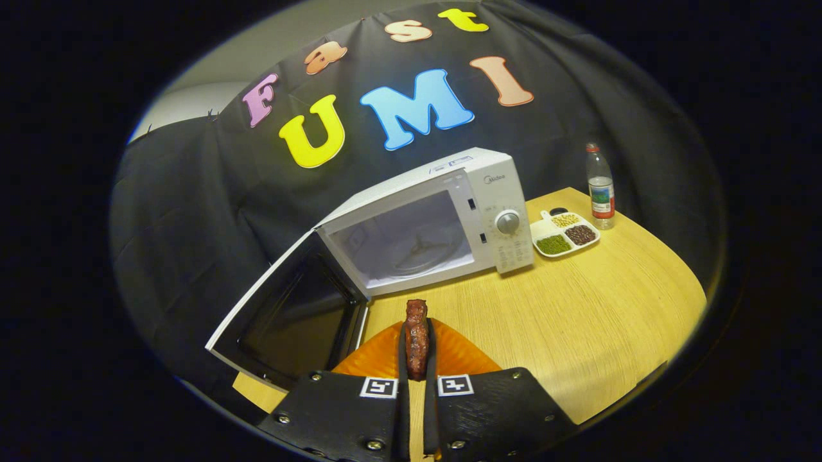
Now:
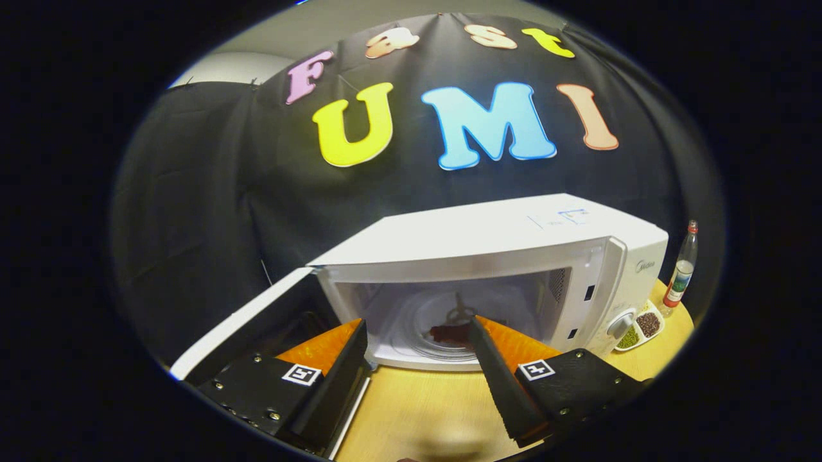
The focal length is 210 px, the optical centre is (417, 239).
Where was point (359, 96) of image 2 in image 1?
[312, 110]
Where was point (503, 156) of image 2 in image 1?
[431, 130]
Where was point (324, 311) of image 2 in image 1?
[330, 252]
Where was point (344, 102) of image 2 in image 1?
[301, 117]
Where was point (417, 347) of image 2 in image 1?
[393, 274]
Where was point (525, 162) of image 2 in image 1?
[450, 130]
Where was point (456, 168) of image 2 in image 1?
[398, 147]
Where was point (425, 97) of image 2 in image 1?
[363, 100]
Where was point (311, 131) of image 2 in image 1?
[281, 146]
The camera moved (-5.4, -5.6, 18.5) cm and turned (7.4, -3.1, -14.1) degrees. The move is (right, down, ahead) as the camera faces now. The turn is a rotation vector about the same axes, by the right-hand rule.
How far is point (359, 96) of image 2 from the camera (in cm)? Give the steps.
Match in image 1: (312, 110)
Lens distortion: too large to triangulate
Estimated depth ≈ 52.2 cm
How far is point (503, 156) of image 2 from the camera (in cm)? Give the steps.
Match in image 1: (431, 130)
Lens distortion: too large to triangulate
Estimated depth ≈ 49.0 cm
